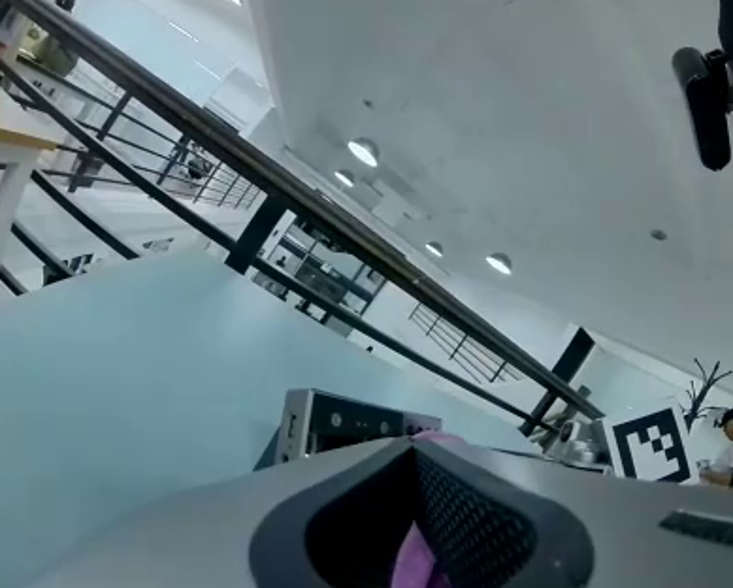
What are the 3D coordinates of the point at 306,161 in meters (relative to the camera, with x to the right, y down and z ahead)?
(-1.588, -3.323, 6.863)

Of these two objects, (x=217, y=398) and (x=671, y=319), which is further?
(x=671, y=319)

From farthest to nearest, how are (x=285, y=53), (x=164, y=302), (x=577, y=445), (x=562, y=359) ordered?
(x=562, y=359), (x=285, y=53), (x=164, y=302), (x=577, y=445)

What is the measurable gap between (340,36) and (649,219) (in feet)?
13.947

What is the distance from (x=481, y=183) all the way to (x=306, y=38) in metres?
3.039

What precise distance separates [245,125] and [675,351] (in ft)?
26.717

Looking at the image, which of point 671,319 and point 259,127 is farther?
point 259,127

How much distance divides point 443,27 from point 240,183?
471.0 cm

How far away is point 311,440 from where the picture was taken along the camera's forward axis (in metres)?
0.168

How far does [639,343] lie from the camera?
11.799 ft

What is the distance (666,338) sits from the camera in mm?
3015

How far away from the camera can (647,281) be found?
2.737 metres

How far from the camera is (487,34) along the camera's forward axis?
6.415ft

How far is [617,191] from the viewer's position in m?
2.295

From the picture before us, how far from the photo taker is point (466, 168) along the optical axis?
12.631 feet

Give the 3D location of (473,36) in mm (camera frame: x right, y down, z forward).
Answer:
(935, -2518, 2057)

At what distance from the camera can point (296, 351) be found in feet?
1.633

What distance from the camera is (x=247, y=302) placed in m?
0.551

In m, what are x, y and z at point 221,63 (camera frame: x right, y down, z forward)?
(-2.601, -3.822, 3.887)

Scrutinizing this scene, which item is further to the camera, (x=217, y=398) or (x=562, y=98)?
(x=562, y=98)

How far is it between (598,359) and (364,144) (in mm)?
5696

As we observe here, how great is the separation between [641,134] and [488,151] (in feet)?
6.196

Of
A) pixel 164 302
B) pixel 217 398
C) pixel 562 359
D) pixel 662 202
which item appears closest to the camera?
pixel 217 398
